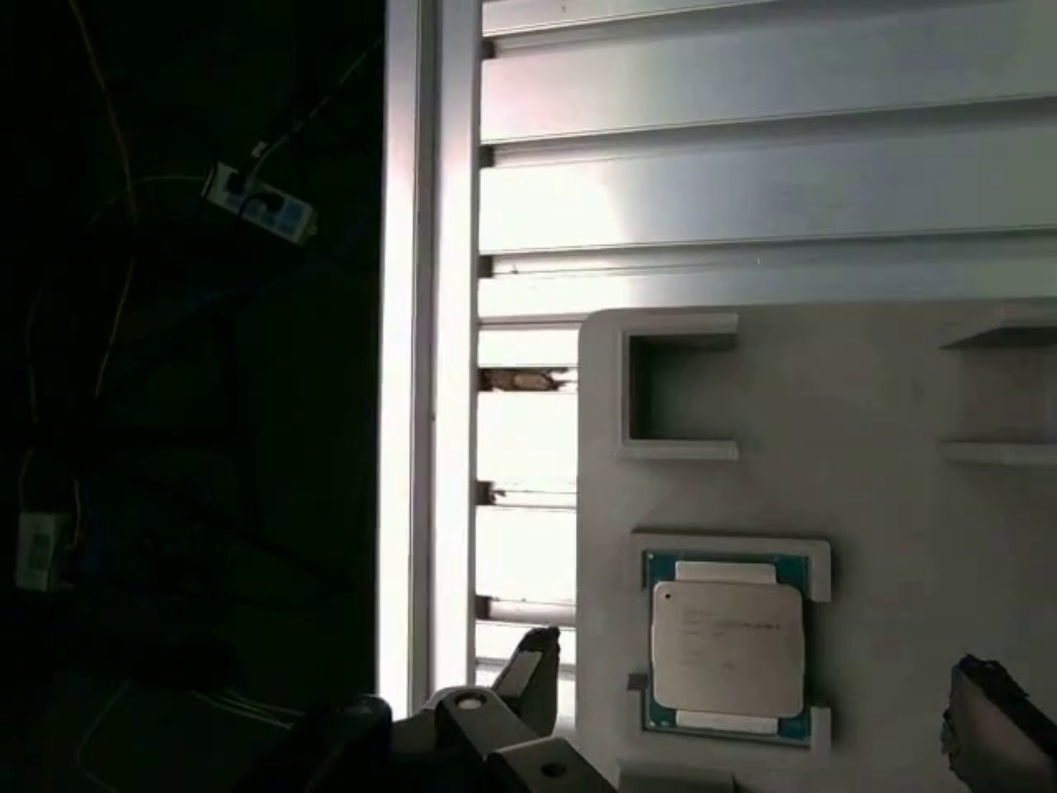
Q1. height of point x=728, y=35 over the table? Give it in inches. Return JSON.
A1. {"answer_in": 0.0}

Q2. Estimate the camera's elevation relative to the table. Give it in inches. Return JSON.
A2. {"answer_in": 8.4}

